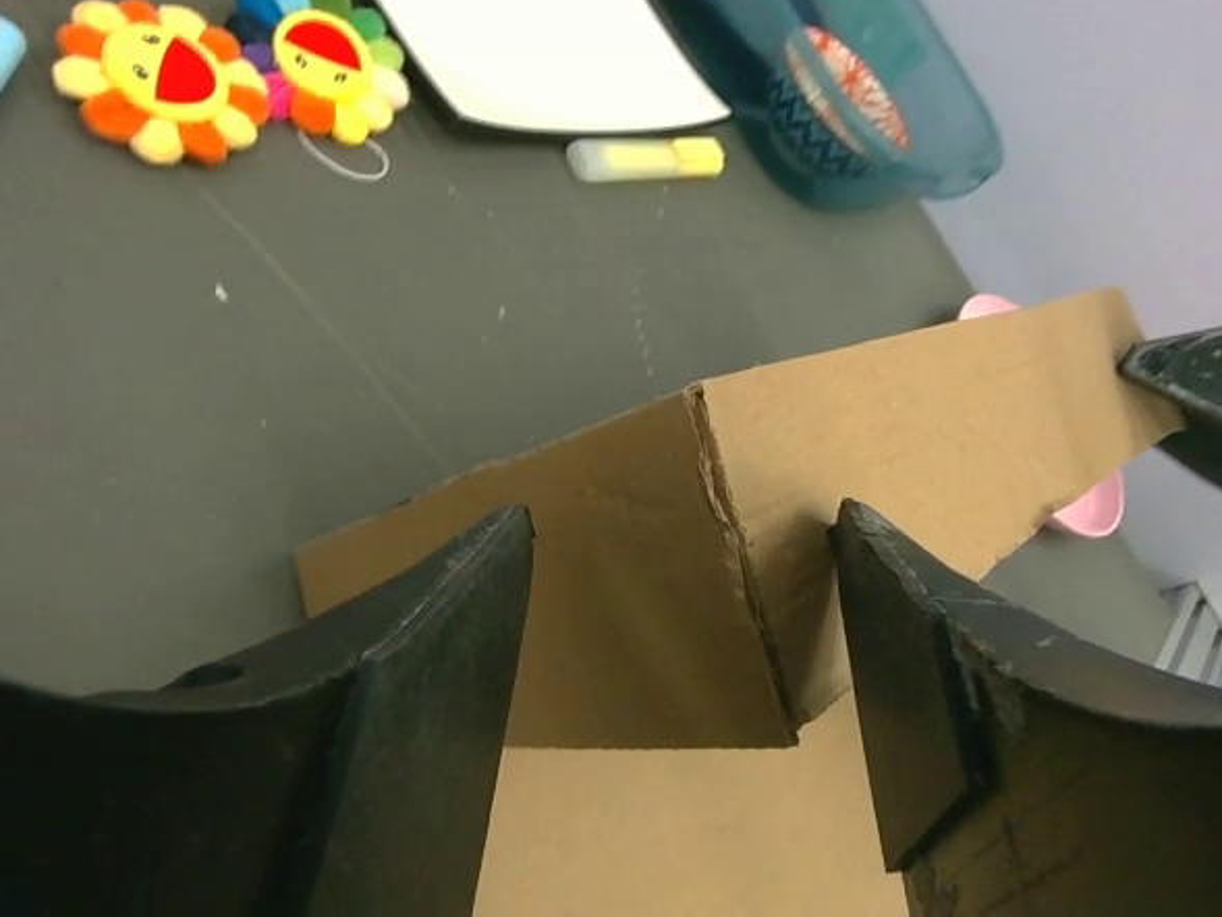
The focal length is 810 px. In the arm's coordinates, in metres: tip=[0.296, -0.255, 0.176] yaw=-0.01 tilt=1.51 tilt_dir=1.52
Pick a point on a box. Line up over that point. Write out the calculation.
Box: at (685, 627)
Where the gripper would land: (679, 525)
Gap right in the image ~ 0.001 m
Gap up in the image ~ -0.020 m
Image right, in the arm's axes = (cos(yaw), sin(yaw)) = (cos(-0.01), sin(-0.01)) = (1.000, -0.010)
Image up, in the arm's axes = (-sin(yaw), cos(yaw)) = (0.010, 1.000)
Move = gap right * image right + gap up * image up = 0.001 * (1.000, -0.010) + (-0.020) * (0.010, 1.000) = (0.001, -0.020) m
Target = tip + move = (0.296, -0.255) + (0.001, -0.020) = (0.297, -0.275) m
Distance to move = sqrt(0.001**2 + (-0.020)**2) = 0.02002 m
Lined up before the move (within 0.02 m)? 0.02002 >= 0.02, so no
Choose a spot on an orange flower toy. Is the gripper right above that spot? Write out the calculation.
Orange flower toy: at (162, 81)
Where the gripper would land: (679, 525)
Gap right in the image ~ -0.135 m
Gap up in the image ~ 0.191 m
Image right, in the arm's axes = (cos(yaw), sin(yaw)) = (cos(-0.01), sin(-0.01)) = (1.000, -0.010)
Image up, in the arm's axes = (-sin(yaw), cos(yaw)) = (0.010, 1.000)
Move = gap right * image right + gap up * image up = -0.135 * (1.000, -0.010) + 0.191 * (0.010, 1.000) = (-0.133, 0.192) m
Target = tip + move = (0.296, -0.255) + (-0.133, 0.192) = (0.163, -0.063) m
Distance to move = sqrt((-0.133)**2 + 0.192**2) = 0.234 m
Lined up (within 0.02 m)? 0.234 >= 0.02, so no
